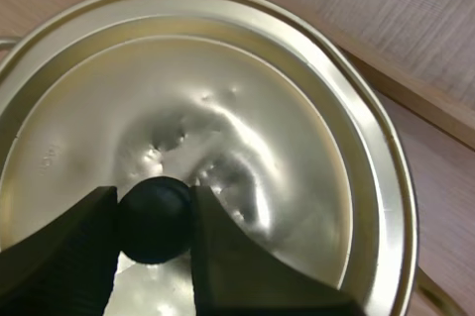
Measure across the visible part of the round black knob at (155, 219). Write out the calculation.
Real span ≈ 2.7 cm
Opposite edges: (155, 177), (155, 263)
Apparent span = 263 − 177 = 86 px
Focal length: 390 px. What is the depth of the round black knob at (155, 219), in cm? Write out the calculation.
Distance = focal length × real span ÷ apparent span = 390 × 2.7 ÷ 86 = 12.2 cm
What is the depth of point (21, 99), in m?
0.145
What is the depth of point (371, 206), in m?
0.138
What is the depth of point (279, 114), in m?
0.143
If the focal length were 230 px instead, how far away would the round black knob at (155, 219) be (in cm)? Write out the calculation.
Distance = focal length × real span ÷ apparent span = 230 × 2.7 ÷ 86 = 7.2 cm
